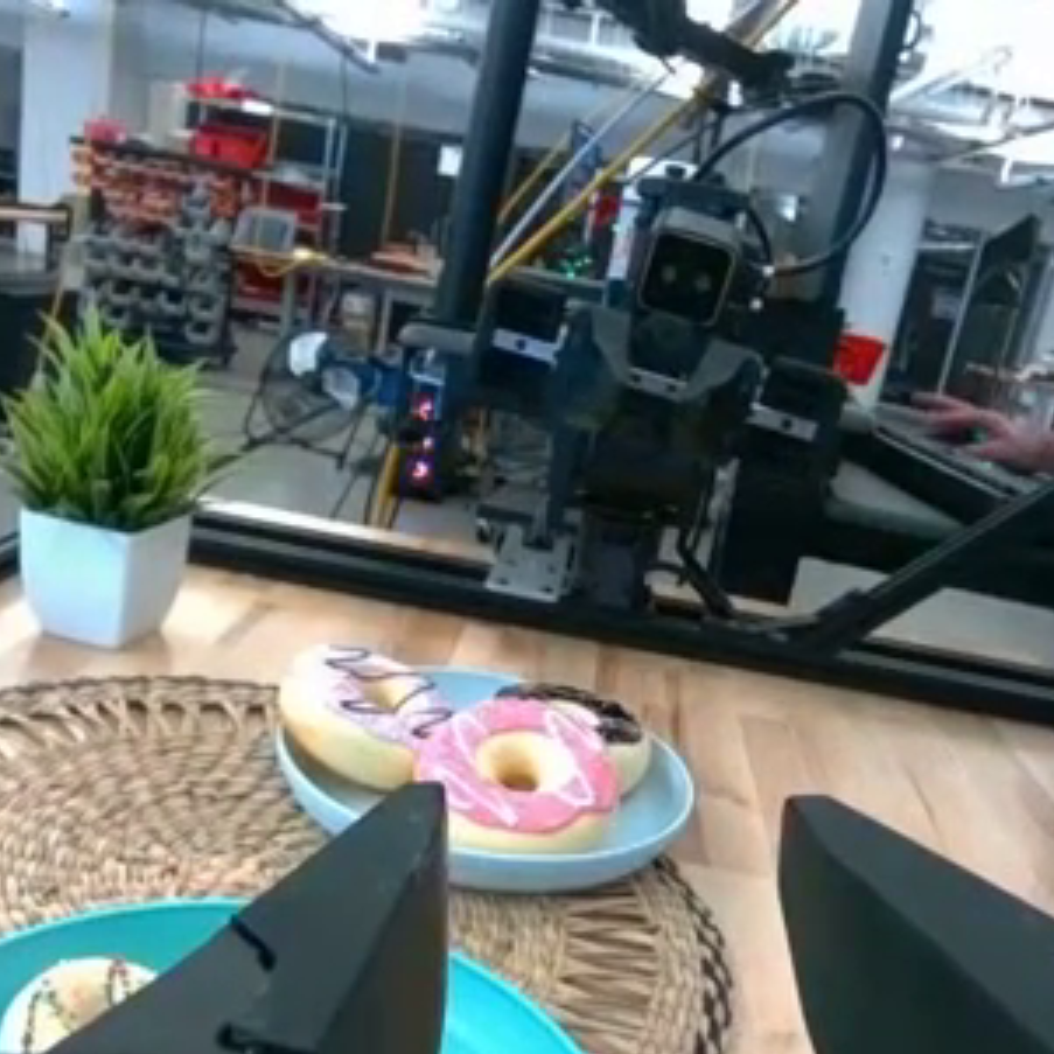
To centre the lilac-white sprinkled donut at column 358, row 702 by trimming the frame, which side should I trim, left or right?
Right
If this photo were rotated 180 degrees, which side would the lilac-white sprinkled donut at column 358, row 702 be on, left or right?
Right
